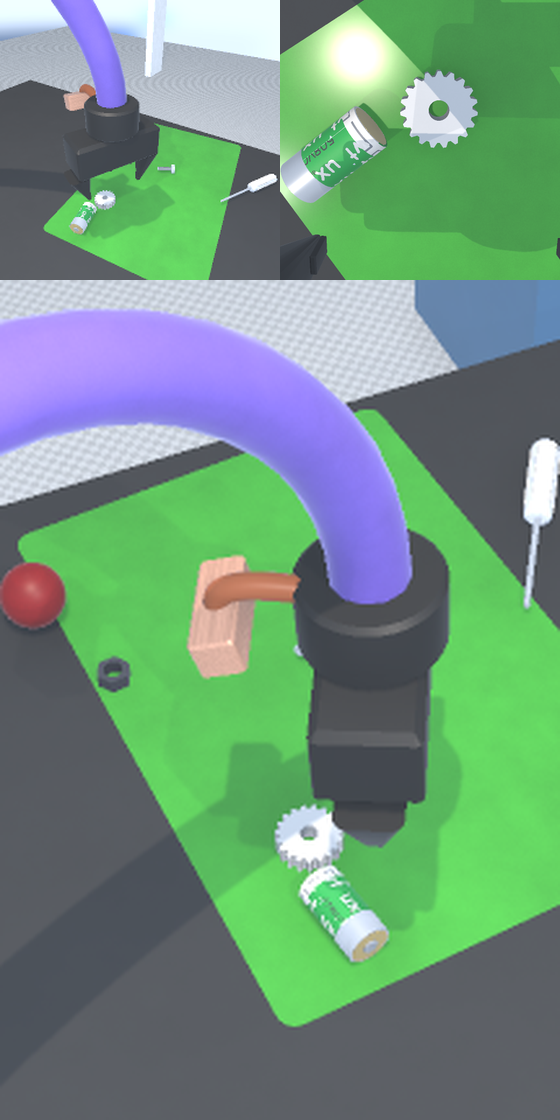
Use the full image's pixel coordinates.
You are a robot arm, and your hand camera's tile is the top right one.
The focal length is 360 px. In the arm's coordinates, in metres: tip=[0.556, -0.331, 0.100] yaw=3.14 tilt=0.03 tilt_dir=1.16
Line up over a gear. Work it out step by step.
Gear: pixel (445, 122)
Where the gripper would land: (435, 179)
Offset right in the picture ≈ 0.004 m
Offset up in the picture ≈ 0.035 m
Picture right, in the arm's axes = (cos(yaw), sin(yaw)) = (cos(3.14), sin(3.14)) = (-1.000, 0.002)
Picture up, in the arm's axes = (-sin(yaw), cos(yaw)) = (-0.002, -1.000)
Move = offset right × picture right + offset up × picture up = 0.004 × (-1.000, 0.002) + 0.035 × (-0.002, -1.000) = (-0.004, -0.035) m
Goal = tip + move = (0.556, -0.331) + (-0.004, -0.035) = (0.552, -0.366) m
Length of the move = √((-0.004)² + (-0.035)²) = 0.035 m
Lined up before moving (within 0.02 m)? 0.035 ≥ 0.02, so no
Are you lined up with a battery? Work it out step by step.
Battery: pixel (333, 155)
Where the gripper would land: (435, 179)
Offset right in the picture ≈ -0.051 m
Offset up in the picture ≈ 0.021 m
Picture right, in the arm's axes = (cos(yaw), sin(yaw)) = (cos(3.14), sin(3.14)) = (-1.000, 0.002)
Picture up, in the arm's axes = (-sin(yaw), cos(yaw)) = (-0.002, -1.000)
Move = offset right × picture right + offset up × picture up = -0.051 × (-1.000, 0.002) + 0.021 × (-0.002, -1.000) = (0.051, -0.021) m
Goal = tip + move = (0.556, -0.331) + (0.051, -0.021) = (0.607, -0.352) m
Length of the move = √(0.051² + (-0.021)²) = 0.055 m
Lined up (within 0.02 m)? 0.055 ≥ 0.02, so no
